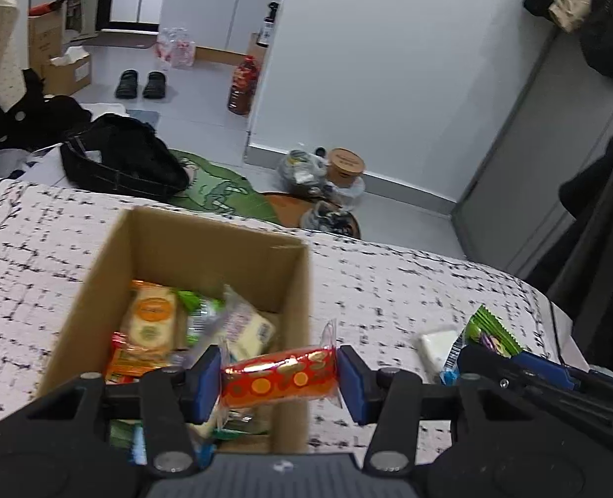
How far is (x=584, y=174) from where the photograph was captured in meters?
0.563

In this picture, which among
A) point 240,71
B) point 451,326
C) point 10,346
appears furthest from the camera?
point 240,71

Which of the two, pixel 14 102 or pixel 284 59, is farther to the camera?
pixel 284 59

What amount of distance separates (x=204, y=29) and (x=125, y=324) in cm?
230.9

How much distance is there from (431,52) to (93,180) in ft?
3.730

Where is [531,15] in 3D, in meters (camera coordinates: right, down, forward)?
(0.814, -0.837, 0.934)

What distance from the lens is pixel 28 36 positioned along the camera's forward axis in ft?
3.575

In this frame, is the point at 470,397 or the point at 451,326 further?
the point at 451,326

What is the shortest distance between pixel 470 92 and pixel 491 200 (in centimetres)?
42.2

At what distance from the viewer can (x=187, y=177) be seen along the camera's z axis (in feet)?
3.578

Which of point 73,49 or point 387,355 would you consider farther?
point 73,49

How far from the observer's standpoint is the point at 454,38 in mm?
1050

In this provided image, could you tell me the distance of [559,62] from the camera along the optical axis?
95.2 cm

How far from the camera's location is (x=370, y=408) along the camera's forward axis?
0.098 metres

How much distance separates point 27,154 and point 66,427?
1.232 meters

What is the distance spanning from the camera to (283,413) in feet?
0.763

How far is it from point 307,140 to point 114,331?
1193 mm

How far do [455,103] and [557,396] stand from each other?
134.1 centimetres

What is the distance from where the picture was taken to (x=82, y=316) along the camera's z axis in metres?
0.205

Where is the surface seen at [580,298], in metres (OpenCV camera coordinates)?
(0.429, 0.070, 0.454)

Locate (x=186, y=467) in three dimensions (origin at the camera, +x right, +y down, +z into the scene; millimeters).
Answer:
(-21, 39, 55)

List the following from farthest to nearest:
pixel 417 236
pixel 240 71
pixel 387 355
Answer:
pixel 240 71 → pixel 417 236 → pixel 387 355

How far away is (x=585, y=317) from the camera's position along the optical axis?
389 millimetres
